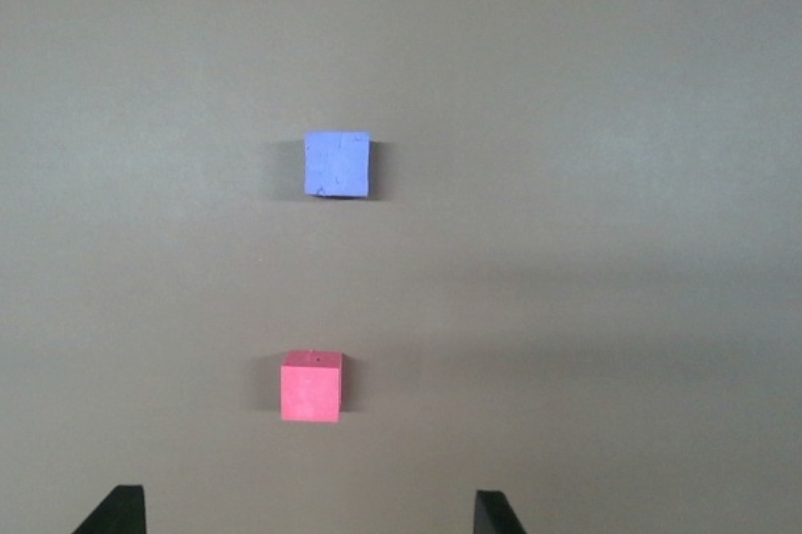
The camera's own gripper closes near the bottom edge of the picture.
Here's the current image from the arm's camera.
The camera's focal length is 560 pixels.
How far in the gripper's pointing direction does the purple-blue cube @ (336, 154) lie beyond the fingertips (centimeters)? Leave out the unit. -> 37.8
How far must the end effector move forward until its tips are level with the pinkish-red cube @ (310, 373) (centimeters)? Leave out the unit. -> 40.1
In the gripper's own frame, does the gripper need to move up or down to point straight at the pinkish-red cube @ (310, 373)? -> down
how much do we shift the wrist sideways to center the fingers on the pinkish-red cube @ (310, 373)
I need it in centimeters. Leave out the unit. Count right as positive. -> -2.6
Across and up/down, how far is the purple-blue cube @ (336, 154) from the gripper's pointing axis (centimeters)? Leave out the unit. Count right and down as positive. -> [0.1, -17.7]
